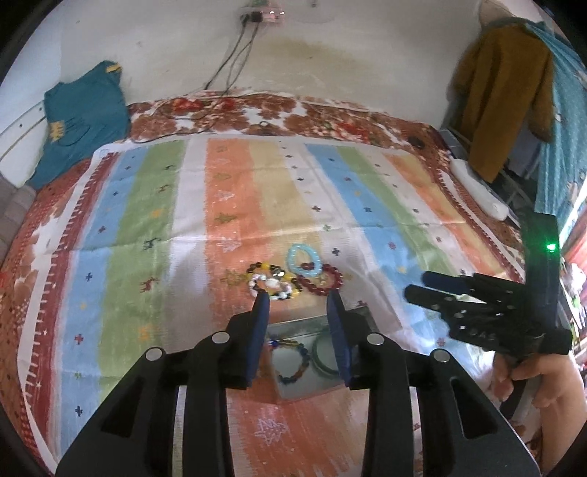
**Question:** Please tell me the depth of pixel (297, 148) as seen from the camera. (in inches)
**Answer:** 26.7

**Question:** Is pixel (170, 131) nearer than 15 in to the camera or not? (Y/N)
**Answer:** N.

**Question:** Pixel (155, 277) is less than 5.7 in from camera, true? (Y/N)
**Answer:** N.

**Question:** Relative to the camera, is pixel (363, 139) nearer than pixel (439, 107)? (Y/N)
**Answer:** Y.

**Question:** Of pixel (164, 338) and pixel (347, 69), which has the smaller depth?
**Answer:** pixel (164, 338)

